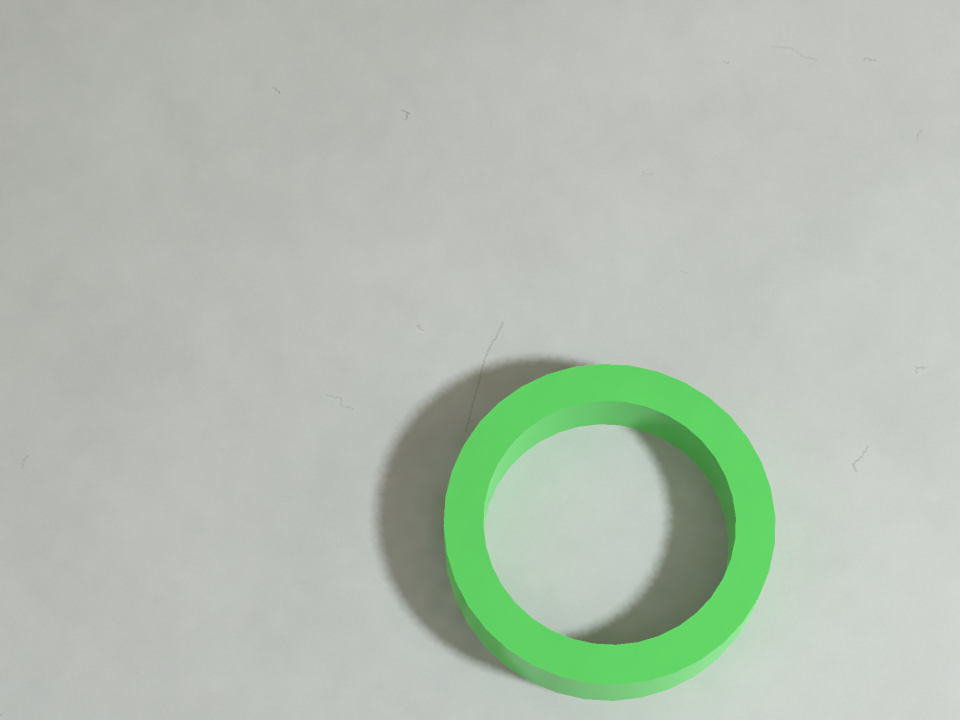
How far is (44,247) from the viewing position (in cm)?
84.2

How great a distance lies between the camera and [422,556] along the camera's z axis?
81.0 cm

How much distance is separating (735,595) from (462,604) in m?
0.08

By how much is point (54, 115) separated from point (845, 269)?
0.859ft

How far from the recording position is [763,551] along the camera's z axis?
786 mm

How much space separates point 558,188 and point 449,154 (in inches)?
1.47

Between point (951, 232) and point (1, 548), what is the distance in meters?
0.32

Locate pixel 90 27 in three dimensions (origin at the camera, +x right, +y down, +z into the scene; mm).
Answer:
(-129, -110, 867)

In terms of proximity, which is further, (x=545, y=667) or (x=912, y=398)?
(x=912, y=398)

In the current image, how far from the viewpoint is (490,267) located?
0.84m

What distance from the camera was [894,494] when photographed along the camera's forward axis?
0.82 meters

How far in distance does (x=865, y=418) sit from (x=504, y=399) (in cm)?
11.6

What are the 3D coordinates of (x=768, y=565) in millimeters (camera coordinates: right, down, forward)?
(86, 61, 784)

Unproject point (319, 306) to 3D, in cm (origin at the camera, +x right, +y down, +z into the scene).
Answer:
(-5.1, -1.7, 83.6)

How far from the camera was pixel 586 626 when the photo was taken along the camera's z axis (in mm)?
803

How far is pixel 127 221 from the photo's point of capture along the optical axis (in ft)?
2.77

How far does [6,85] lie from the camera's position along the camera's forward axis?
86.1cm

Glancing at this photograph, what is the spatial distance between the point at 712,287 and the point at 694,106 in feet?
0.21

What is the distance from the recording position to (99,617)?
803mm
